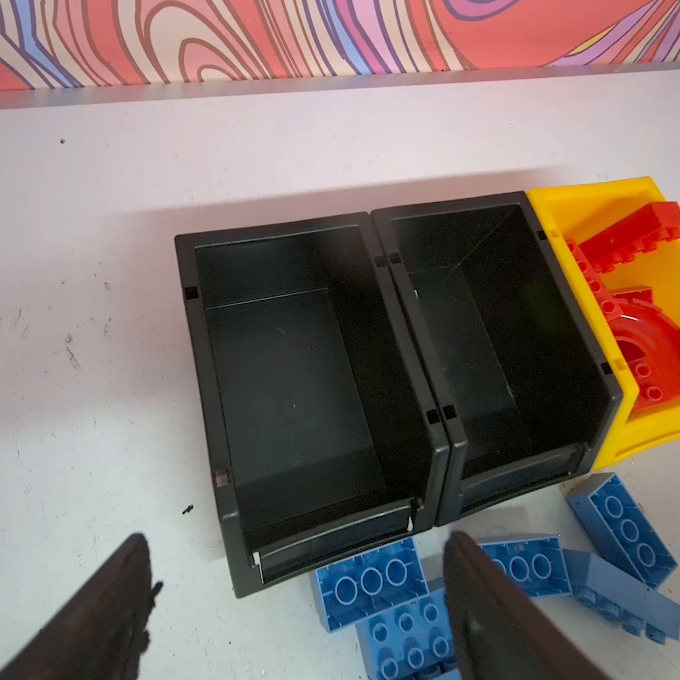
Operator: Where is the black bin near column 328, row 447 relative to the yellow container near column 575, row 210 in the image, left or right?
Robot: left
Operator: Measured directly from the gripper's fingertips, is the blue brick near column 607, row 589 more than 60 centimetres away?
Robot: No
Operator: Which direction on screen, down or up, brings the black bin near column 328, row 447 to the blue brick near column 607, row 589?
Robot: down
